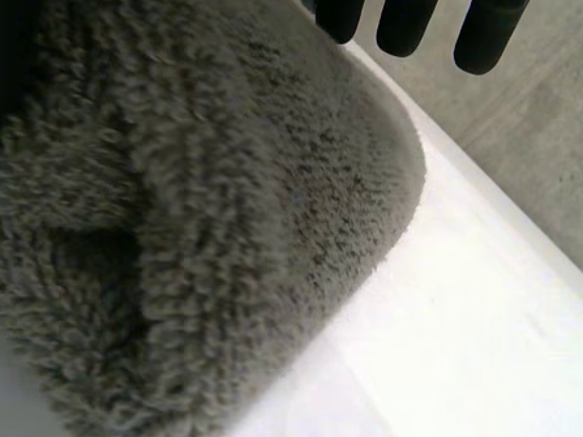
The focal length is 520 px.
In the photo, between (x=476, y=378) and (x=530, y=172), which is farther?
(x=530, y=172)

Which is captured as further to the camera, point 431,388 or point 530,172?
point 530,172

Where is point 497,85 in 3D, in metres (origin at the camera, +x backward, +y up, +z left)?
(-0.646, 0.167, -0.258)

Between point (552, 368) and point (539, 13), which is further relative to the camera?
point (539, 13)

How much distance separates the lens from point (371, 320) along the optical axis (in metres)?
0.19

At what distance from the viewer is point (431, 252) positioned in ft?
0.91

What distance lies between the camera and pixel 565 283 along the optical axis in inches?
18.50

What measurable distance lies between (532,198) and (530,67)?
0.16 metres

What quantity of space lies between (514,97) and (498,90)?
0.068ft

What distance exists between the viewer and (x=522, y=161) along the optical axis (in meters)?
0.63

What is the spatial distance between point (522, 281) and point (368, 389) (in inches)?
9.74

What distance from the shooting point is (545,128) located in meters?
0.62

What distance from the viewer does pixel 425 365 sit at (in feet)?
0.62

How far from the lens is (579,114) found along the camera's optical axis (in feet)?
1.96

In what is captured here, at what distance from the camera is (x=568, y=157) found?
0.61 m

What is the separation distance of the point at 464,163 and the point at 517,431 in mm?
429

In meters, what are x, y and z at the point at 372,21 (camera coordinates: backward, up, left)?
(-0.729, 0.285, -0.117)

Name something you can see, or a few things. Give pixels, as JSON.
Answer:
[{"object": "grey towel", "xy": [215, 170]}]
